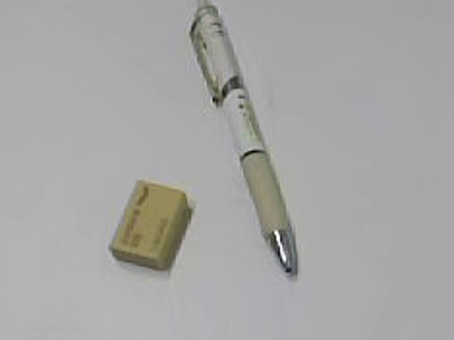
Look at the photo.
Is a right pan the correct fix for the eraser being off-centre?
no
Going by the picture, should the eraser be shifted left or right to make it less off-centre?
right
